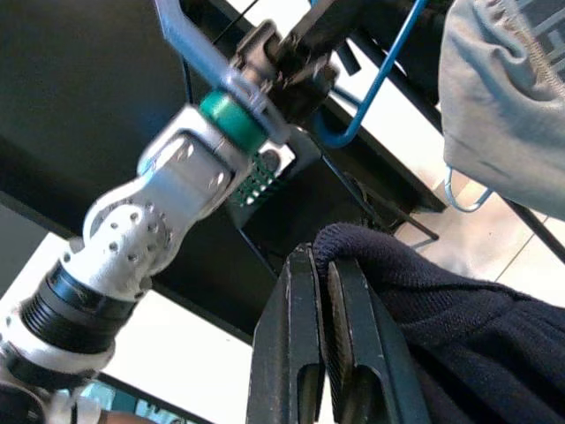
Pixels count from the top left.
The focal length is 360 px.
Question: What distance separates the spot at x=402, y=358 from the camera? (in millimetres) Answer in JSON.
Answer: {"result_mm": 67}

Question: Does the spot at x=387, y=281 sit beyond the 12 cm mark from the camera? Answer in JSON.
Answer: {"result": false}

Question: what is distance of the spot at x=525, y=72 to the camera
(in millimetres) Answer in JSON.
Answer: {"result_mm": 242}

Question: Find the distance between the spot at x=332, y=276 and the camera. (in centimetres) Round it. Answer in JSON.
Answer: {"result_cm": 9}

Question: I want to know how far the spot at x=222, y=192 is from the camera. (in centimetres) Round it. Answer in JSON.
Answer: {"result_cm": 24}

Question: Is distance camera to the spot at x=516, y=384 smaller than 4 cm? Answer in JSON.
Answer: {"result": false}

